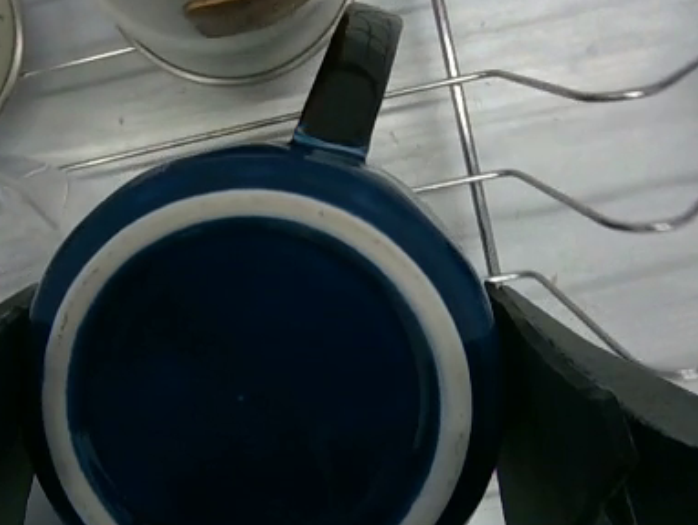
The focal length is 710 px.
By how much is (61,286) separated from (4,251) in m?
0.05

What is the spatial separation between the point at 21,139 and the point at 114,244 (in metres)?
0.15

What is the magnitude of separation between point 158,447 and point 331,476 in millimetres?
28

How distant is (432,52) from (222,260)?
15.1 cm

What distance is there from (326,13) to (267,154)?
0.09 m

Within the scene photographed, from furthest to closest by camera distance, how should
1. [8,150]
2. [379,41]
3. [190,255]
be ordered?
[8,150] > [379,41] > [190,255]

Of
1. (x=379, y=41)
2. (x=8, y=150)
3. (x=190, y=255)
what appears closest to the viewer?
(x=190, y=255)

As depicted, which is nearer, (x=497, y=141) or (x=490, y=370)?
(x=490, y=370)

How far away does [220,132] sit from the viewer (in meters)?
0.23

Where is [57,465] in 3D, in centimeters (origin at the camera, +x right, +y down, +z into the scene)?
(-4.7, 3.3, 11.4)

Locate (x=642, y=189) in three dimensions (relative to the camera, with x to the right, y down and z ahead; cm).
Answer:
(9.8, -2.5, 24.2)

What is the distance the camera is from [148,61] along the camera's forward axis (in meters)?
0.23

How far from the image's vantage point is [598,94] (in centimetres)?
23.8

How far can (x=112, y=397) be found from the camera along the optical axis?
0.11m

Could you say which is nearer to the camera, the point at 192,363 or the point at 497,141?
the point at 192,363

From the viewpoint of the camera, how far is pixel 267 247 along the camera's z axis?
0.356ft

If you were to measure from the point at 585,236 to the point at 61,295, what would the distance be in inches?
7.18

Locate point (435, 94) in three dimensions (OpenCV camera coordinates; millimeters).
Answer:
(29, -56, 236)

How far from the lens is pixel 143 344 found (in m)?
0.11

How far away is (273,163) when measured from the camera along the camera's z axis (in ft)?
0.36

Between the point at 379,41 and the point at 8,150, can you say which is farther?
the point at 8,150

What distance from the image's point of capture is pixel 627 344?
24.8 cm

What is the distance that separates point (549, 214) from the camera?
0.24 meters
